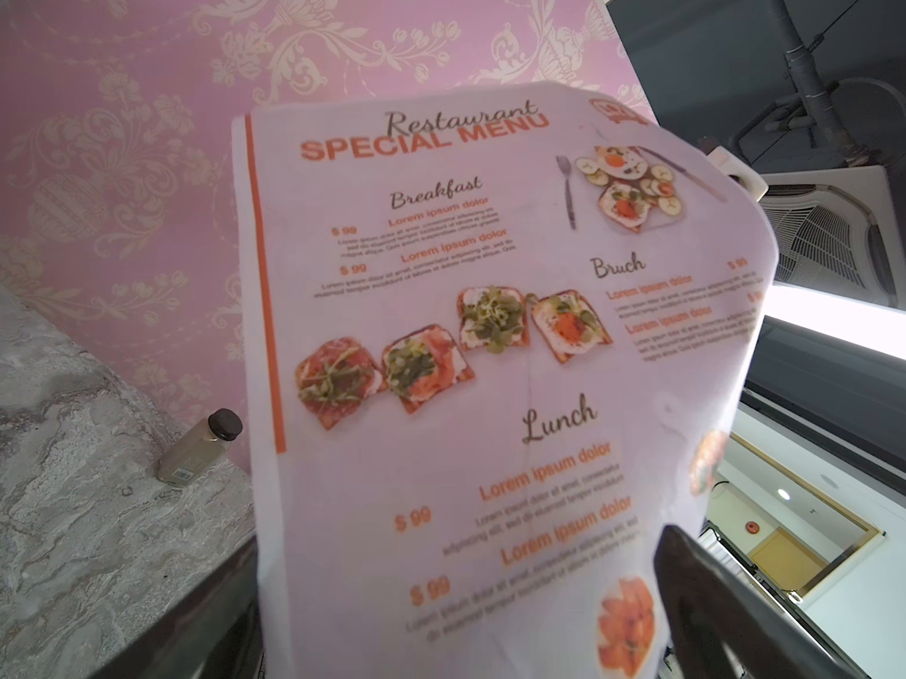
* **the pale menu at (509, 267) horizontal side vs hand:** right
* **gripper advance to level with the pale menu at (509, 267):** 67 mm
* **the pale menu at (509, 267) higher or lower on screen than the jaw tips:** higher
